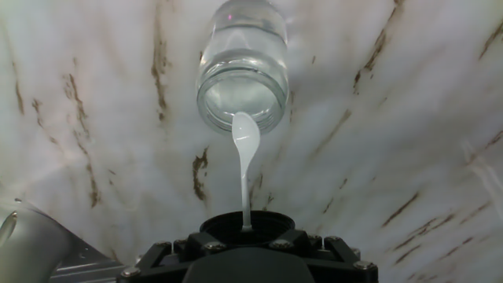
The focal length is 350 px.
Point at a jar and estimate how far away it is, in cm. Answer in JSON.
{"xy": [241, 78], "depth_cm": 22.0}
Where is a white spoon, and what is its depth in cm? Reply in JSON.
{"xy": [245, 126], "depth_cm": 20.8}
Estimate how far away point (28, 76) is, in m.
0.351
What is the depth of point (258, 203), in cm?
49.0
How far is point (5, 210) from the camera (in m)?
0.500
